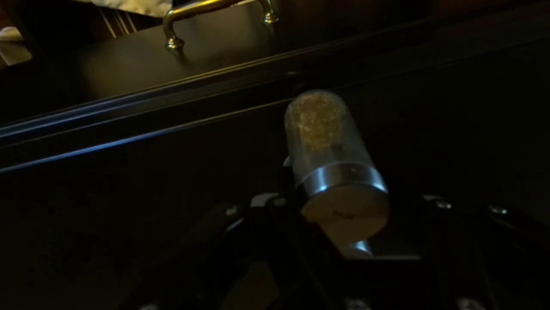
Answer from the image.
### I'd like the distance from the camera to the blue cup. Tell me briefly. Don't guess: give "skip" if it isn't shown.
skip

### What distance is there between the held jar @ [335, 147] and the spot at [32, 206]? Use a full sentence. Don't guess: give "skip" if it isn't shown.
The distance from the held jar @ [335, 147] to the spot at [32, 206] is 251 mm.

### Which one is less deep in the scene, the spot at [168, 122] or the spot at [49, 104]? Use a full sentence.
The spot at [168, 122] and the spot at [49, 104] differ in depth, and the closer of them is the spot at [168, 122].

